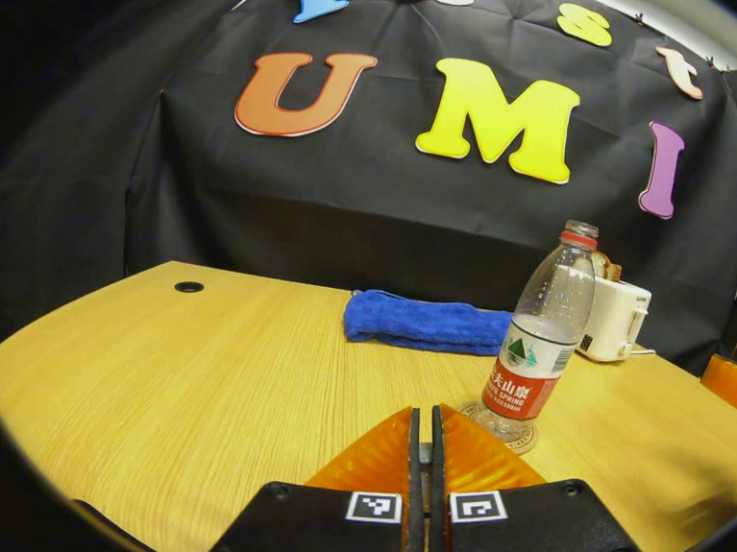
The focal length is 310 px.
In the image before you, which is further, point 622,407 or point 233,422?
point 622,407

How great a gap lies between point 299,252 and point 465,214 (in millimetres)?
346

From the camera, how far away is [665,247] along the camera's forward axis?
1.635 ft

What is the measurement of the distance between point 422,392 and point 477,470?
24.6 centimetres

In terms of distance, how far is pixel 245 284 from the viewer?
57.7 cm

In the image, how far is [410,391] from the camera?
1.028 ft

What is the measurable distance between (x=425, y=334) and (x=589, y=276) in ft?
0.897

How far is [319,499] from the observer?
0.064m

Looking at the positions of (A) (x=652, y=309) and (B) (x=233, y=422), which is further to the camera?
(A) (x=652, y=309)

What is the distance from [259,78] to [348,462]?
2.712 feet

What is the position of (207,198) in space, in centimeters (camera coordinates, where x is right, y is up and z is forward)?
(-37.4, 19.7, 61.1)

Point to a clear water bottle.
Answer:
(544, 344)

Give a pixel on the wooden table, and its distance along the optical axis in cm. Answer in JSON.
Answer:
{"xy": [201, 386], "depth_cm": 24.9}

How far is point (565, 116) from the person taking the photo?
1.655 feet

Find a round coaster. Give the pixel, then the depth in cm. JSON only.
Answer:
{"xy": [523, 441], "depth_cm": 21.7}

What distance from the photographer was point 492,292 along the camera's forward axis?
0.615 metres

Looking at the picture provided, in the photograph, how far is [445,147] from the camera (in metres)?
0.559

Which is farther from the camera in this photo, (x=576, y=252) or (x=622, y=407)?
(x=622, y=407)

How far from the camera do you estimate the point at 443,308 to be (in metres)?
0.514

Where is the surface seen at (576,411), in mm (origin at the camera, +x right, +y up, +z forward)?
(238, -185, 269)

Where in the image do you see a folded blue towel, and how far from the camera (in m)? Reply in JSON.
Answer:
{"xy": [427, 323], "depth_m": 0.455}
